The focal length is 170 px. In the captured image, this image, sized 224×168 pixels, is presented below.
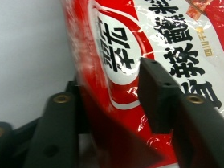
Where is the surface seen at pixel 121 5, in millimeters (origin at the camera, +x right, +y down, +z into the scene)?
(8, -63, 140)

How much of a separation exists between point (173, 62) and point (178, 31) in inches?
1.20

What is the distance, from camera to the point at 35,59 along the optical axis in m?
0.10

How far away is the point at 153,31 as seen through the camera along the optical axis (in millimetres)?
137

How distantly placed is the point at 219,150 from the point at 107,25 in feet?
0.34

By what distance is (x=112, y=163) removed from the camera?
0.08m

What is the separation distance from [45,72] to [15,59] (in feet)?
0.06

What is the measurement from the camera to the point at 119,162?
7.6 centimetres

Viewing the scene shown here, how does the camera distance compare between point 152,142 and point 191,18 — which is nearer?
point 152,142

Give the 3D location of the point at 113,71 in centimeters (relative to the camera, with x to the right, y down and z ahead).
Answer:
(0.1, -0.8, 10.3)

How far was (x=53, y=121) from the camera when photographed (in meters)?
0.06

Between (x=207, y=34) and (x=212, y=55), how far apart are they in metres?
0.02

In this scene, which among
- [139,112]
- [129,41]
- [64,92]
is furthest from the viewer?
[129,41]

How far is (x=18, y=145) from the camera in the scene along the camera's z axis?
60 millimetres

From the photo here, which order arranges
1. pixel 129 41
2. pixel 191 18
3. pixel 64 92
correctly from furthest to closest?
pixel 191 18 → pixel 129 41 → pixel 64 92

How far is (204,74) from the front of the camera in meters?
0.13

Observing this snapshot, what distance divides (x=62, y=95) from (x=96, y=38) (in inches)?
1.76

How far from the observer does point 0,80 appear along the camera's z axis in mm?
95

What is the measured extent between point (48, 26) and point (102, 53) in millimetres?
46

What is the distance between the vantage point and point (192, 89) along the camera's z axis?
4.82 inches

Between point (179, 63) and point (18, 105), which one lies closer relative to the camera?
point (18, 105)

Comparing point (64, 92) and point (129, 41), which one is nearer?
point (64, 92)

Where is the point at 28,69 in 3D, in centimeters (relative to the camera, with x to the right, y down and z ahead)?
(-5.0, -0.9, 10.2)
